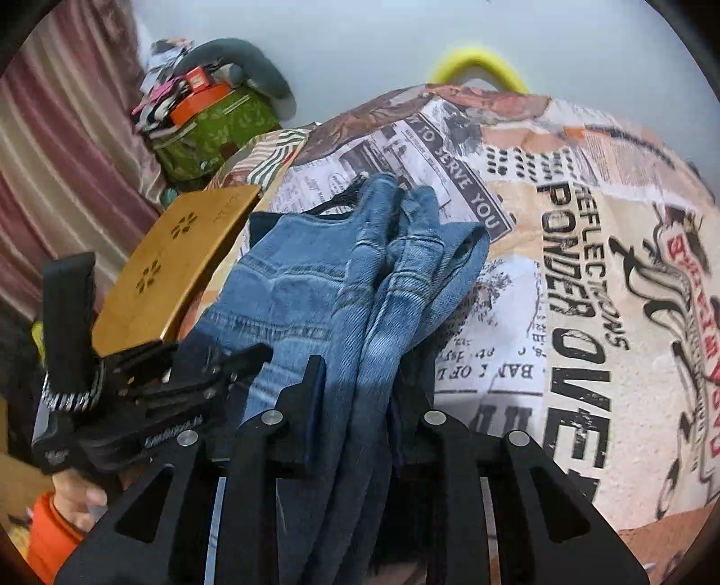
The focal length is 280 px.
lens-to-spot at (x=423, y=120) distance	0.334 metres
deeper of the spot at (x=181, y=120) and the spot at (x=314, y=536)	the spot at (x=181, y=120)
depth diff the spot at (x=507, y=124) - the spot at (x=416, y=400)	0.187 metres
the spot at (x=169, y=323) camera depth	0.380 metres
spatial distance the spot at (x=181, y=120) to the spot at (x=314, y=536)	1.435 metres
